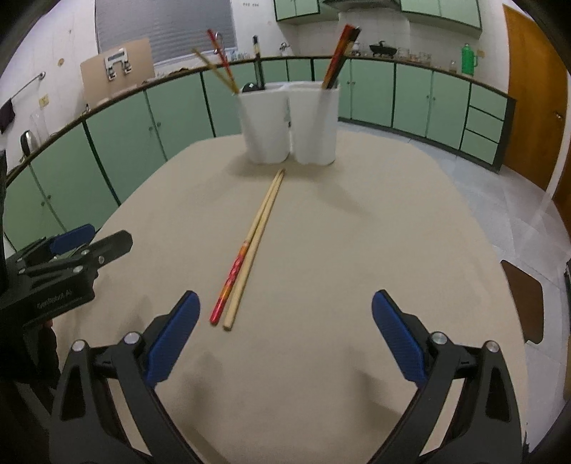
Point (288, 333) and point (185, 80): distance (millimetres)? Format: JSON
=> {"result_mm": 1616}
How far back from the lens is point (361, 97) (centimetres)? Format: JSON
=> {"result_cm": 181.6}
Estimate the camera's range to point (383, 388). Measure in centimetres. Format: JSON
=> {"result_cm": 10.8}
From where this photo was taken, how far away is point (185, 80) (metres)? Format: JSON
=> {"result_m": 1.099}
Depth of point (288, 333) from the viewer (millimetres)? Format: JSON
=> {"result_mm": 148}
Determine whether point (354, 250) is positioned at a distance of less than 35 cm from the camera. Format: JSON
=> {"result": true}
